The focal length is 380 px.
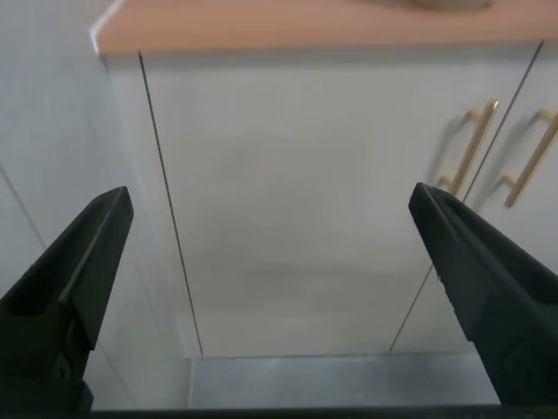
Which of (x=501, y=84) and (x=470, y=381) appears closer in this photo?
(x=501, y=84)

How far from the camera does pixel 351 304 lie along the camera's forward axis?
25.60 inches

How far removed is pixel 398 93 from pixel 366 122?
0.129 ft

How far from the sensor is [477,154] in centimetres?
43.6

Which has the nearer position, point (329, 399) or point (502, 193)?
point (502, 193)

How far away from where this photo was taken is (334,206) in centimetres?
48.0

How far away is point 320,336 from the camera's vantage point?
0.737 meters

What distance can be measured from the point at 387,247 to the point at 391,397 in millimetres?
480

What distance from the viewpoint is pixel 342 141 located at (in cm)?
40.7

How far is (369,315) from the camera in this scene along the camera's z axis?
2.246ft

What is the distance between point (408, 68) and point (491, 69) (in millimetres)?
78

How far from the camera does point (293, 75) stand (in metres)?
0.347

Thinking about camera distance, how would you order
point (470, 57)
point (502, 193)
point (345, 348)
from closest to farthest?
1. point (470, 57)
2. point (502, 193)
3. point (345, 348)

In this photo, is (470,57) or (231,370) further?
(231,370)

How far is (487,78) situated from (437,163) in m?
0.101

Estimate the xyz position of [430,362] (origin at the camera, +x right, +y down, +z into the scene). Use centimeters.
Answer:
(34.8, 35.2, 89.7)

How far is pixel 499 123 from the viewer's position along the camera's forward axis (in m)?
0.411

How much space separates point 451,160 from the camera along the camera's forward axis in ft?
1.450

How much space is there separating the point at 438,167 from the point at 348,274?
0.219m

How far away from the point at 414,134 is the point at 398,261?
0.224 m

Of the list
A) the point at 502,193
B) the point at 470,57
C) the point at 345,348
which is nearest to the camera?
the point at 470,57

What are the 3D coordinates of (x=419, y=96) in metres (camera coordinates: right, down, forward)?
(0.133, -0.109, 0.376)

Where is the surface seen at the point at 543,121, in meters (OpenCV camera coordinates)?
(0.274, -0.091, 0.418)
